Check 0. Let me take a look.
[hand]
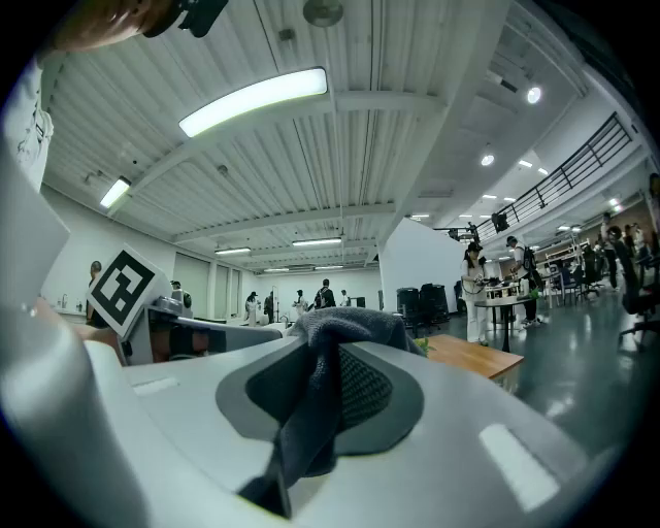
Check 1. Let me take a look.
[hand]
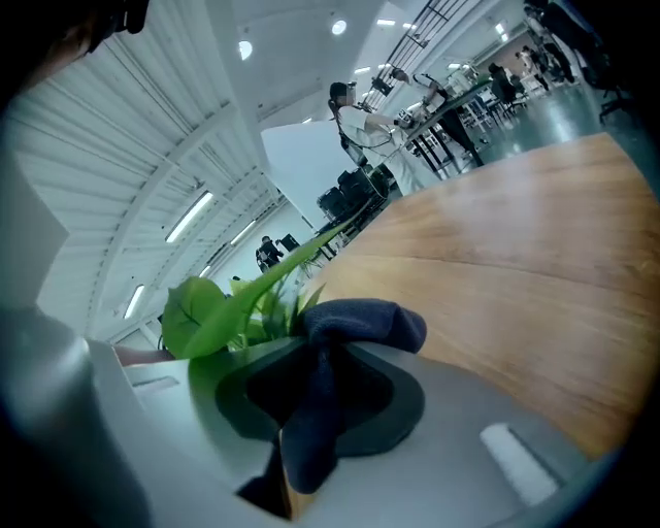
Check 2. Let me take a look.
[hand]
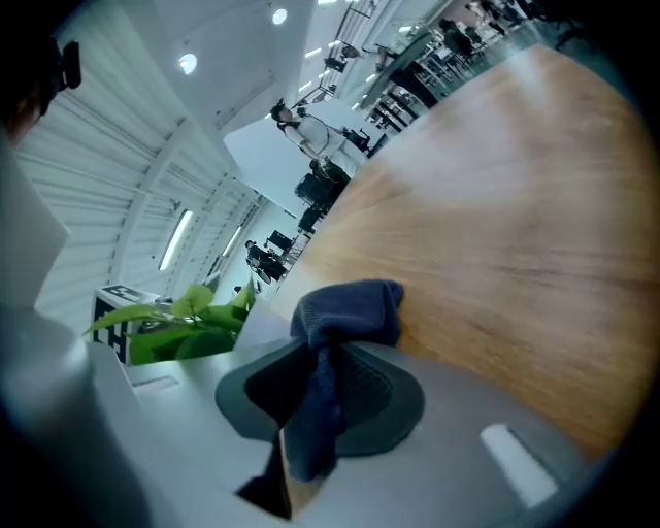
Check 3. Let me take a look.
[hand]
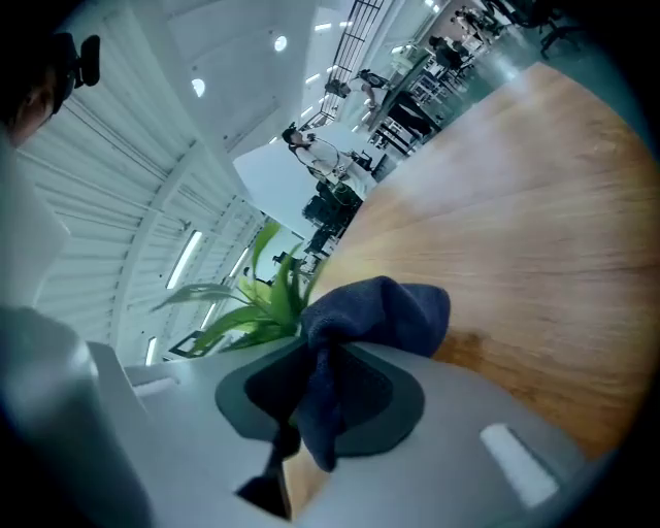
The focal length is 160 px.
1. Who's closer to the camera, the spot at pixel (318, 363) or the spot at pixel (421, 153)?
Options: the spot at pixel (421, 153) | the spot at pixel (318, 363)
the spot at pixel (318, 363)
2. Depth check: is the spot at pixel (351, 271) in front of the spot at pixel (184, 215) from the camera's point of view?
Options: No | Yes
Yes
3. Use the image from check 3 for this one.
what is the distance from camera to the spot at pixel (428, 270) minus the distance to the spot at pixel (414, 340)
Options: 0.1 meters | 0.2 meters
0.1 meters
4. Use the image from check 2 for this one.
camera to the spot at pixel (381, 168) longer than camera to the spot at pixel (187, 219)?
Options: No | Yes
No
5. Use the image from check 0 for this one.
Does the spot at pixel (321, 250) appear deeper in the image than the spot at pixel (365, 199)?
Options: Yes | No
Yes
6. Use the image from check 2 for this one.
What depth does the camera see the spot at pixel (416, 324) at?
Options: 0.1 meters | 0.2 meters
0.1 meters
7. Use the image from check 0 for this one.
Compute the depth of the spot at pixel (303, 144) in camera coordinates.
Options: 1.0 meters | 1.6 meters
1.6 meters
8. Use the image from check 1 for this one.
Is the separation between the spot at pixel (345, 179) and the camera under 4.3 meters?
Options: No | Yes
Yes
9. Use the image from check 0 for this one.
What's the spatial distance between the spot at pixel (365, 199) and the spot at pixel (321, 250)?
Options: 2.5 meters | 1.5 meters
2.5 meters
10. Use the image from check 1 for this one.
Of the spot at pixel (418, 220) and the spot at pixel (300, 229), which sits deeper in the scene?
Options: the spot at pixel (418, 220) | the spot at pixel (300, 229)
the spot at pixel (300, 229)
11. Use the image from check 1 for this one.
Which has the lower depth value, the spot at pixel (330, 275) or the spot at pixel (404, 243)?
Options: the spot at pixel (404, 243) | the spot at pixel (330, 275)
the spot at pixel (404, 243)
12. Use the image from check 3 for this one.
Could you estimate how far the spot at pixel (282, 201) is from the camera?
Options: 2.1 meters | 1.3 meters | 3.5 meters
3.5 meters
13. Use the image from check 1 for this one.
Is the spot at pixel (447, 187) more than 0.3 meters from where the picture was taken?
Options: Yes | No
Yes
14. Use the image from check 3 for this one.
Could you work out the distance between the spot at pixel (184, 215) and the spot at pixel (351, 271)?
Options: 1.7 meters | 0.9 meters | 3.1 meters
3.1 meters
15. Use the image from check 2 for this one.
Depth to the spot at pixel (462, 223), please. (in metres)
0.1 meters
